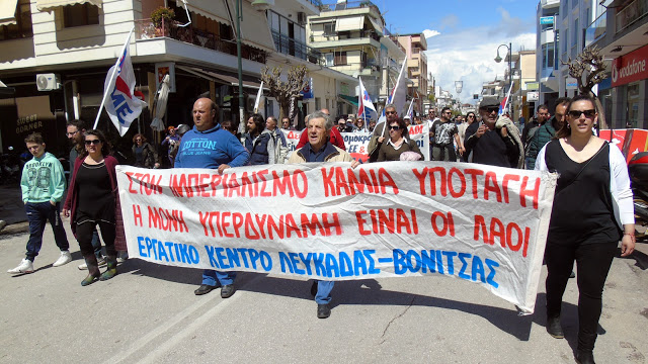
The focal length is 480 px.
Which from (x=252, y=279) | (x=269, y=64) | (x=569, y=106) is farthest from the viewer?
(x=269, y=64)

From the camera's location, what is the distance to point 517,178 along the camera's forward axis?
11.5 feet

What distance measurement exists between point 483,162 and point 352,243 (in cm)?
234

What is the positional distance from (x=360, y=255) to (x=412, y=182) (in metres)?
0.77

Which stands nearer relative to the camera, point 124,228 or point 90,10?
point 124,228

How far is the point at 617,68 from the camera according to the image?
815 inches

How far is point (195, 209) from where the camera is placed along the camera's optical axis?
473 centimetres

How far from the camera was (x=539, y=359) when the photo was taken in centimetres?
330

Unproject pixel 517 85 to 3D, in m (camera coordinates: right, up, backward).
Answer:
(26.55, 13.24, -65.06)

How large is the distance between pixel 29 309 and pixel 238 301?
2050mm

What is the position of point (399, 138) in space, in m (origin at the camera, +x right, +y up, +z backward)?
(0.89, 0.52, -5.61)

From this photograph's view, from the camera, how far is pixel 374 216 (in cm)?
404

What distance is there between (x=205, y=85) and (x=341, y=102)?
1998 centimetres

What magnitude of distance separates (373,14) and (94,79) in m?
31.3

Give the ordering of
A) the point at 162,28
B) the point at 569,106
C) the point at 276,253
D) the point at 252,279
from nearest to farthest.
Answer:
the point at 569,106
the point at 276,253
the point at 252,279
the point at 162,28

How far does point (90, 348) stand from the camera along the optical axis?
3697 mm

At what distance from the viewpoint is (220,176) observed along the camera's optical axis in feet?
15.1

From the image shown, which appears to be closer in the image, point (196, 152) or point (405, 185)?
point (405, 185)

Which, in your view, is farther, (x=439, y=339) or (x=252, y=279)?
(x=252, y=279)

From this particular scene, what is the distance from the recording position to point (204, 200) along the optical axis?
468 cm

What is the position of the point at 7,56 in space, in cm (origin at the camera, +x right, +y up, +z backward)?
(-1178, 469, -1769)

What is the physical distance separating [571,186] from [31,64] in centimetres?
1880

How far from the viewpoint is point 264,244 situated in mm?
4406
